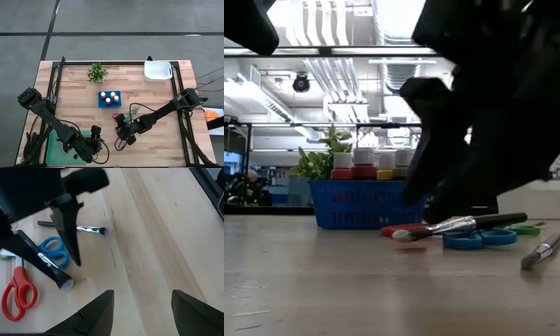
How much left-right adjustment before the fingers are lined up with the red scissors at 18,293? Answer: Left by 0.168 m
how far forward along the approach axis is the red scissors at 18,293 relative to the finger tips Answer: 0.123 m
